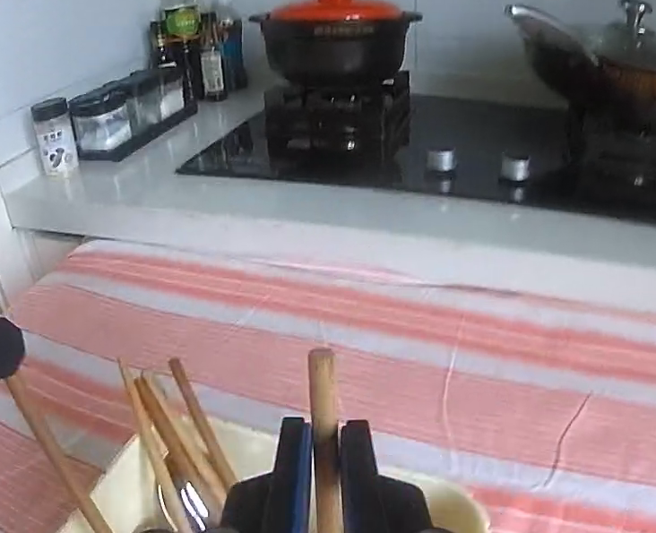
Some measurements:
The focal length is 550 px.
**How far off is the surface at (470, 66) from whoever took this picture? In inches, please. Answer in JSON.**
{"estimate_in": 38.2}

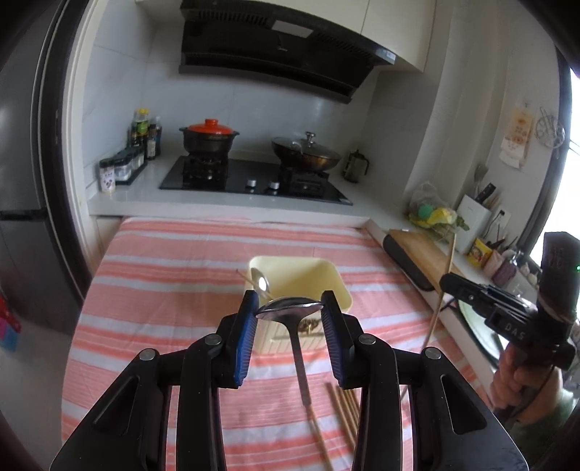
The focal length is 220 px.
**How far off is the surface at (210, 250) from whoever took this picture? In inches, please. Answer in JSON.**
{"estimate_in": 21.8}

